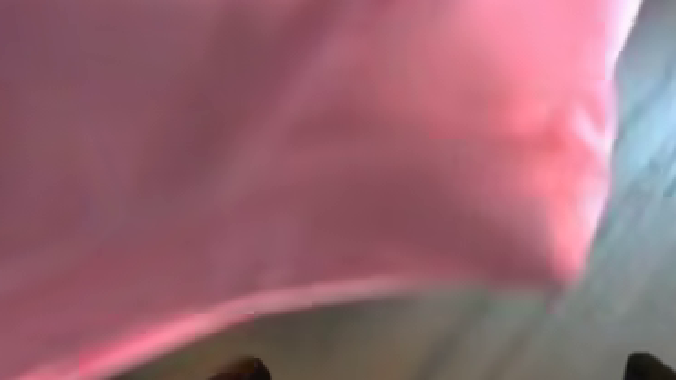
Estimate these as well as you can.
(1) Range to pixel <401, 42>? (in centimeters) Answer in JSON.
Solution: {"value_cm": 11.0}
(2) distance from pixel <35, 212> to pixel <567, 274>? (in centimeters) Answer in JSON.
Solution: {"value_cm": 11.2}
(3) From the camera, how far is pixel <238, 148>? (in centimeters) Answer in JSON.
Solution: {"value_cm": 12.1}
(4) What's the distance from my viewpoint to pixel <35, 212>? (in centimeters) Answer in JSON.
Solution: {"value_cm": 13.1}
